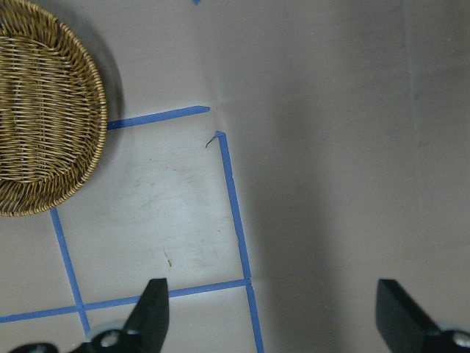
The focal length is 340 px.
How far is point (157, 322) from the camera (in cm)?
13.0
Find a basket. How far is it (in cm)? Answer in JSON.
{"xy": [44, 104], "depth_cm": 41.9}
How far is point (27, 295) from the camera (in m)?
0.468
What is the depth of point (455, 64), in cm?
41.1
